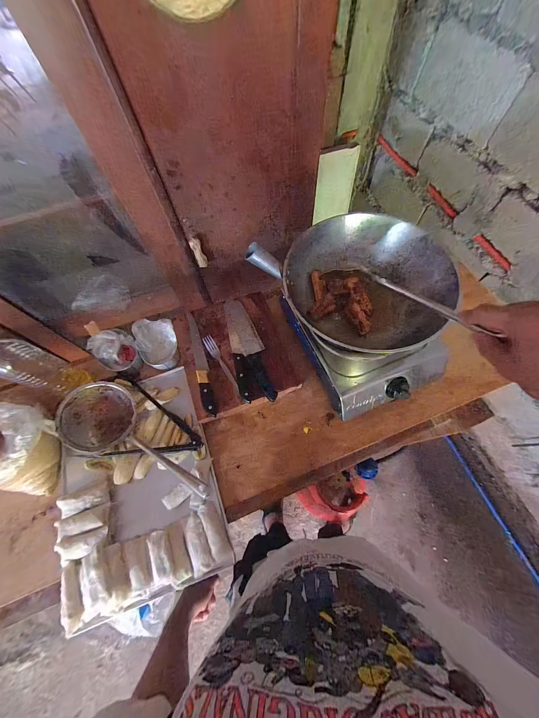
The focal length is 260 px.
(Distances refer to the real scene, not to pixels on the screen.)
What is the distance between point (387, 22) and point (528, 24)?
1.970 ft

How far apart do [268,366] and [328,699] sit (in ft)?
1.57

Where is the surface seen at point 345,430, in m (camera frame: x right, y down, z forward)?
(0.181, 0.171, 0.615)

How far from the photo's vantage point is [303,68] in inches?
20.52

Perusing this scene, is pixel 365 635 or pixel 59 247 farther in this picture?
pixel 59 247

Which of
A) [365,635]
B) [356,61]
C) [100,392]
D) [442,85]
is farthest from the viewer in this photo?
[356,61]

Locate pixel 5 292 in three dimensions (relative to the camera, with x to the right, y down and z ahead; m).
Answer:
(-0.814, -0.205, 0.794)

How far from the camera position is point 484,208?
3.200ft

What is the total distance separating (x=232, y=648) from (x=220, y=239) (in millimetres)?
856

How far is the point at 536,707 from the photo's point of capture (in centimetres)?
21.6

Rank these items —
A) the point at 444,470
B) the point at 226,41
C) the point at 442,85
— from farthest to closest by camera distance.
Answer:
the point at 444,470 > the point at 442,85 > the point at 226,41

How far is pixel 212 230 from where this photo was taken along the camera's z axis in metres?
0.76

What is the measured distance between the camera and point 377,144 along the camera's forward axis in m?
1.37

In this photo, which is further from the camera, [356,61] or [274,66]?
[356,61]

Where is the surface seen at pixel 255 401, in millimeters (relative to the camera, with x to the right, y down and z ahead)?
(-34, 107, 643)

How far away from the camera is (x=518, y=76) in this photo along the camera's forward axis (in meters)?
0.77

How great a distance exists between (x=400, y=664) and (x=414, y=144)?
64.08 inches

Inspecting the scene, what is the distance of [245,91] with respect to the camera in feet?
1.76

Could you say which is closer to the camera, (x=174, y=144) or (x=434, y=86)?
(x=174, y=144)

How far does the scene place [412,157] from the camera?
1.19m

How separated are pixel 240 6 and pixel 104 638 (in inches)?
90.14

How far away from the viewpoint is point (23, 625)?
136.7 centimetres

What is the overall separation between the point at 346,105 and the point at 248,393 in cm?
153.5
